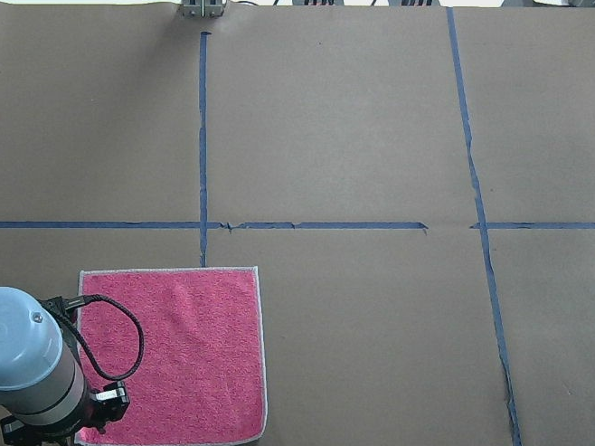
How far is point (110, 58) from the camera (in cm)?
100.2
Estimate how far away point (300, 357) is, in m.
0.83
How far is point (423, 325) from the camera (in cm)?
85.1
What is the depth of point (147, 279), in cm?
86.4
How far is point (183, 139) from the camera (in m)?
0.95
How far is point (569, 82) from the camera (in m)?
0.99
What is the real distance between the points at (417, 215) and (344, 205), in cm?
10.6
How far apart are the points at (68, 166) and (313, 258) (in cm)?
38.4
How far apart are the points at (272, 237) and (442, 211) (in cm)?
24.9
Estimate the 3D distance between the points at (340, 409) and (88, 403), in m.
0.34
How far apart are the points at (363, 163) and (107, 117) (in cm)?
39.3
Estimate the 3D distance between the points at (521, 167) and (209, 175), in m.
0.46
